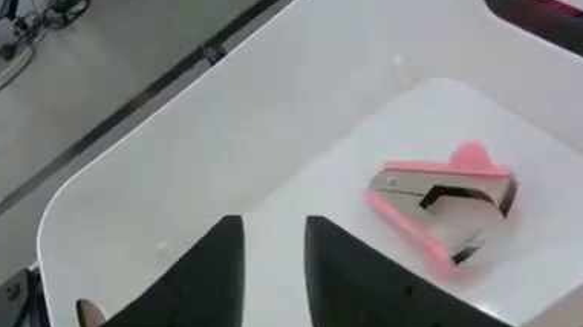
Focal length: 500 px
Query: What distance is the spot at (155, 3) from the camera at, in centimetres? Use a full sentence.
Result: The spot at (155, 3) lies at roughly 220.5 centimetres from the camera.
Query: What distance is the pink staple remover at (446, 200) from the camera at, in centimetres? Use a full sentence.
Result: The pink staple remover at (446, 200) lies at roughly 19.6 centimetres from the camera.
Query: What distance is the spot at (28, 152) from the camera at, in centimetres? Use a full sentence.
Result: The spot at (28, 152) lies at roughly 195.7 centimetres from the camera.
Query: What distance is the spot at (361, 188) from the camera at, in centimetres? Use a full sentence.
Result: The spot at (361, 188) lies at roughly 23.1 centimetres from the camera.
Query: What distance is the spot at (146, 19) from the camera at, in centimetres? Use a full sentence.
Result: The spot at (146, 19) lies at roughly 215.8 centimetres from the camera.
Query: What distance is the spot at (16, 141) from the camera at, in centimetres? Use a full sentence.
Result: The spot at (16, 141) lies at roughly 204.4 centimetres from the camera.
